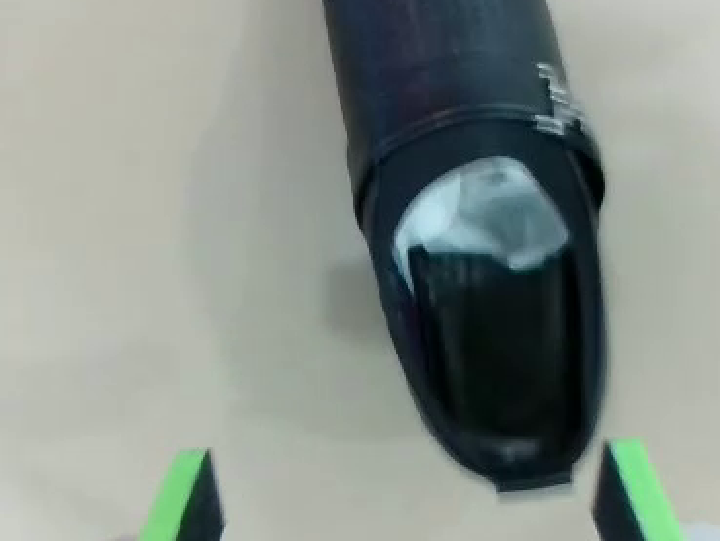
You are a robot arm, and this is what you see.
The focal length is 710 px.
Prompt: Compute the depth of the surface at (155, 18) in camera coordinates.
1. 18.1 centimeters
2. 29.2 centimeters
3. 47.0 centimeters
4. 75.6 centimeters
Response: 2

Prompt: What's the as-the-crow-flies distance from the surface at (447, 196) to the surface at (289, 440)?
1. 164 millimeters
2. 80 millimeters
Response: 1

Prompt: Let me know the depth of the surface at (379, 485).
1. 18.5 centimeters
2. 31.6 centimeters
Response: 2

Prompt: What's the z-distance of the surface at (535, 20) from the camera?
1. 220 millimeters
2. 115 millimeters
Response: 1

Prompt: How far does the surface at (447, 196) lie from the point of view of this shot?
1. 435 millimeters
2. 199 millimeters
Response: 2

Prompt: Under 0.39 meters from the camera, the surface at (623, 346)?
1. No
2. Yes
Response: 2

